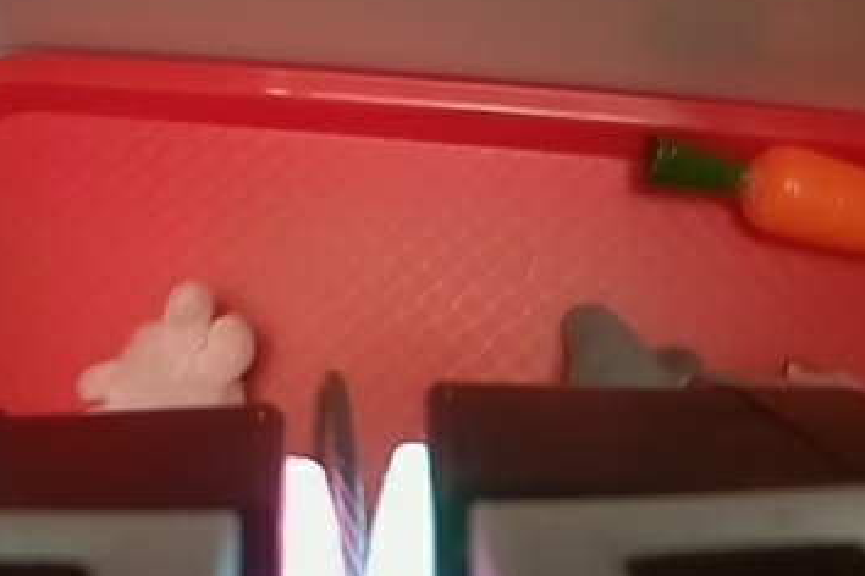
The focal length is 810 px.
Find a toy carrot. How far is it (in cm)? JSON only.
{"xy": [807, 196], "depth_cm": 23.6}
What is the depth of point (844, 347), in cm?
24.7
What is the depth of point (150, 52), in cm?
28.6
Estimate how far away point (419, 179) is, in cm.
27.4
